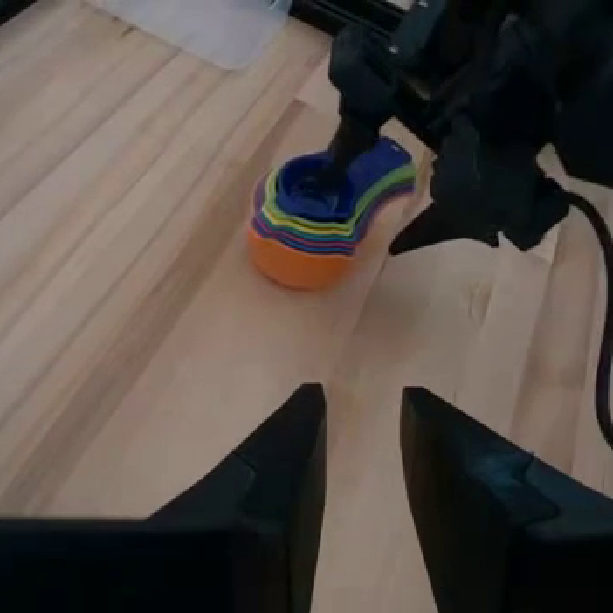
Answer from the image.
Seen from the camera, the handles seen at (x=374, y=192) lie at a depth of 40.0 cm.
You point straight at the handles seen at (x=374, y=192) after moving 2.6 cm to the right and 0.3 cm up.
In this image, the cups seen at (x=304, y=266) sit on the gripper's left.
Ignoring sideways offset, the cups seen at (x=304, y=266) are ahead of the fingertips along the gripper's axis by 28.6 cm.
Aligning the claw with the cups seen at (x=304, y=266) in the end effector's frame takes 2.3 cm to the left and 4.4 cm down.
